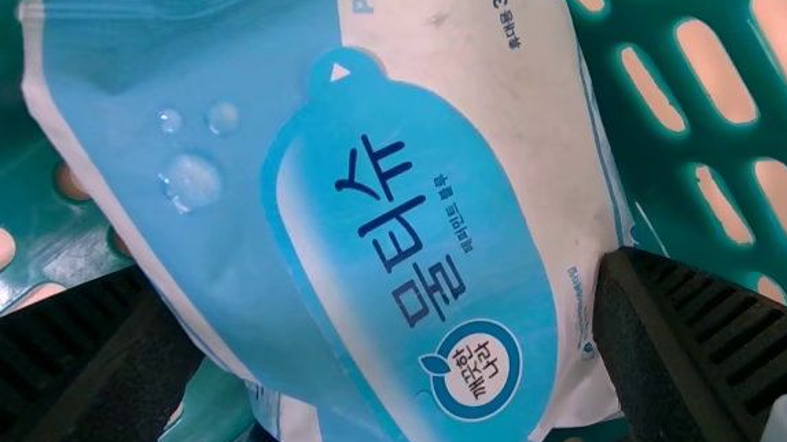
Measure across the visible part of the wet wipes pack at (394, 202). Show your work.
Actual span ≈ 9.0 cm
Edges: (151, 278), (605, 137)
Span in pixels = √((605 − 151)² + (278 − 137)²) = 475 px
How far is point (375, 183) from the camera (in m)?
0.091
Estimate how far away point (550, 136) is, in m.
0.103
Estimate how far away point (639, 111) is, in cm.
13.1
